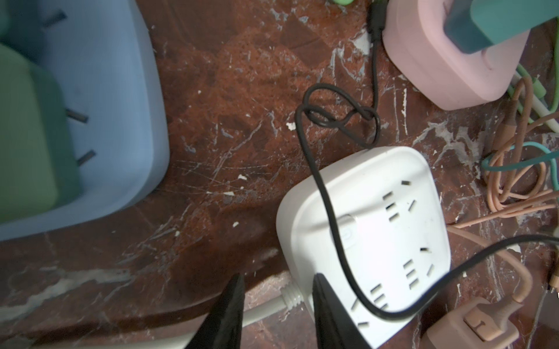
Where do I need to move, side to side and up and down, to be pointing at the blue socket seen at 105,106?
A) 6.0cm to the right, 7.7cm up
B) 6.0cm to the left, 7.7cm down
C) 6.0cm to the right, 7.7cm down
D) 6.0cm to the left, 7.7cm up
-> D) 6.0cm to the left, 7.7cm up
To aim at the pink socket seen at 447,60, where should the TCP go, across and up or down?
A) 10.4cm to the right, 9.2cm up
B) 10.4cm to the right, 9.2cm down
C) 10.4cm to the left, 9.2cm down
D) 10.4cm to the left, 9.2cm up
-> A) 10.4cm to the right, 9.2cm up
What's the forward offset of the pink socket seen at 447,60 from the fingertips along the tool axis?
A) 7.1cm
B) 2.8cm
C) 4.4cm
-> A) 7.1cm
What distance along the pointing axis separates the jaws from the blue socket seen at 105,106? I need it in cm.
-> 1.1cm
